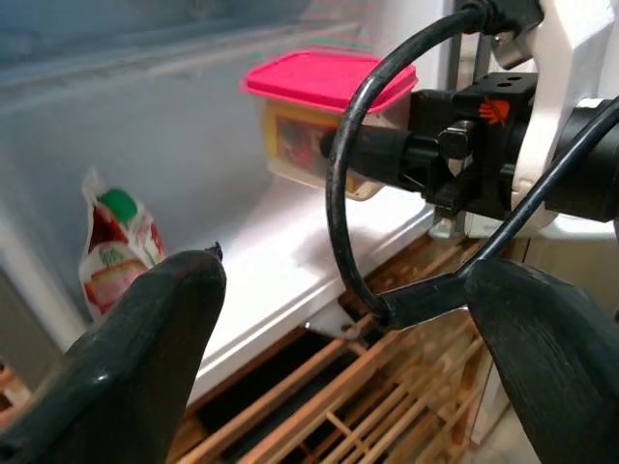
Can you tell how far the point at (279, 34) is from the camera, in millimetres? Roughly is fine. Just the number. Answer: 403
Looking at this photo, what's the depth of the point at (27, 267), in millimetres? Roughly is fine. Just the number. Answer: 195
What is the distance between the point at (279, 34) and the point at (311, 83), measured point to point, in millimetres? Roughly is fine. Just the number. Answer: 227
What's the spatial distance between the point at (279, 255) and the point at (456, 438), in millimetres? Roughly is fine. Just the number. Answer: 698
